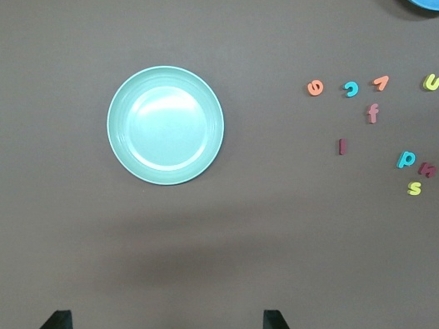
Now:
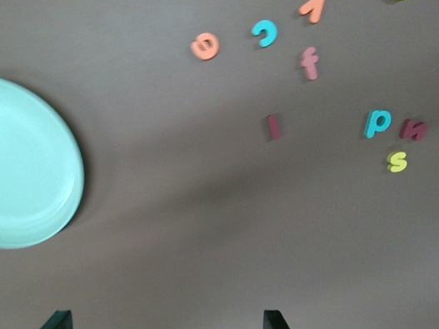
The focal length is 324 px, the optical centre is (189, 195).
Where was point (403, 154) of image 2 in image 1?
[419, 184]
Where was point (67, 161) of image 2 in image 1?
[211, 134]
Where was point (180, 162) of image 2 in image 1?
[279, 154]
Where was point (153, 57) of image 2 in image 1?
[282, 86]
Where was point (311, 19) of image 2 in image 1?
[379, 88]
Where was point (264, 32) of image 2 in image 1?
[351, 88]
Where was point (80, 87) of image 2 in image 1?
[232, 92]
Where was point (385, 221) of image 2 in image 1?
[400, 229]
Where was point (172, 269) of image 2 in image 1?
[250, 230]
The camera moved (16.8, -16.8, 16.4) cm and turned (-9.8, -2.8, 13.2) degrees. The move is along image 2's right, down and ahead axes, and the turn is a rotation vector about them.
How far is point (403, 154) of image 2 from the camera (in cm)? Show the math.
Match in image 1: (419, 184)
Lens distortion: small
Without the rotation = (419, 184) rotated by (9.8, 2.8, -13.2) degrees = (437, 68)
Parallax in y = 68 − 154 = -86 px
Pixels from centre = 68 − 195 = -127 px
Depth = (focal length × move down − pixels from centre × move ahead) / parallax = (324 × (-16.8) − (-127) × 16.4) / (-86) = (-5443.2 − (-2082.8)) / (-86) = -3360.4 / (-86) = 39.1 cm
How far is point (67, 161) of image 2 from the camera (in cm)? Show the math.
Match in image 1: (211, 134)
Lens distortion: small
Without the rotation = (211, 134) rotated by (9.8, 2.8, -13.2) degrees = (206, 69)
Parallax in x = 206 − 67 = 139 px
Pixels from centre = 206 − 189 = 17 px
Depth = (focal length × move right − pixels from centre × move ahead) / parallax = (324 × 16.8 − 17 × 16.4) / 139 = (5443.2 − 278.8) / 139 = 5164.4 / 139 = 37.2 cm
